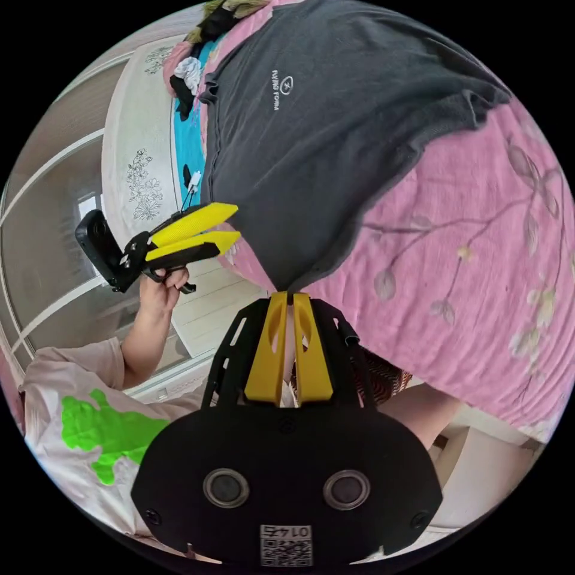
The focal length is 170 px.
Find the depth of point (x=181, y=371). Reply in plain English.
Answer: Estimated at 107.6 centimetres.
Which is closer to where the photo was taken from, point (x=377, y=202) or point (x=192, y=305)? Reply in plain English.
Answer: Going with point (x=377, y=202).
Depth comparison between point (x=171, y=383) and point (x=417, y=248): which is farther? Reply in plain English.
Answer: Point (x=171, y=383), I'd say.
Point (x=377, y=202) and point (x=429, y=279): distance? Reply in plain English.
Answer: My estimate is 6.8 centimetres.
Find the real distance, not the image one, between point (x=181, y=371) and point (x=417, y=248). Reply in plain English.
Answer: My estimate is 150.0 centimetres.
